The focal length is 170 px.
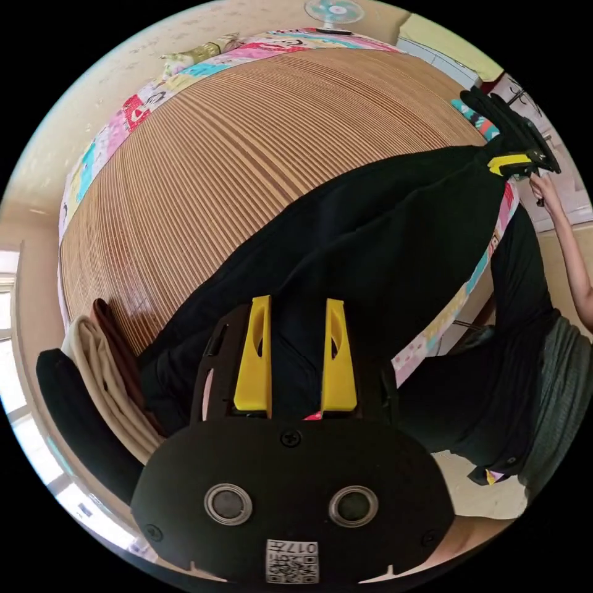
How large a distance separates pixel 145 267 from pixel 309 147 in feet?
1.209

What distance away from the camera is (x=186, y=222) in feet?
0.794

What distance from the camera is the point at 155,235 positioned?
247mm

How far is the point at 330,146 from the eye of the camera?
23.1 centimetres

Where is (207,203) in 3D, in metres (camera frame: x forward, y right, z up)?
(0.238, -0.148, 0.163)

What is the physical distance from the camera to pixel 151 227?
24.7 cm

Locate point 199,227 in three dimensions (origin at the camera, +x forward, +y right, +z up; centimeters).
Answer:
(24.0, -15.8, 12.0)

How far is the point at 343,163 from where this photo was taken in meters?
0.230

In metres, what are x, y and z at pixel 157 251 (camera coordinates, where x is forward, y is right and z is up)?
(0.247, -0.253, 0.092)

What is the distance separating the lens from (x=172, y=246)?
0.244 metres

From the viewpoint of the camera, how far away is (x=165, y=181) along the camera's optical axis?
9.61 inches

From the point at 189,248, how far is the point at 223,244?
0.211ft

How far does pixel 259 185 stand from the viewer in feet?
0.778

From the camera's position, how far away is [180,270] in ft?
0.800

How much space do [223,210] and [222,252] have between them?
0.072 meters

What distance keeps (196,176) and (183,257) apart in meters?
0.159

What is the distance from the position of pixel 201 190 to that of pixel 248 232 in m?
0.139

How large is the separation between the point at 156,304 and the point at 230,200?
215 millimetres
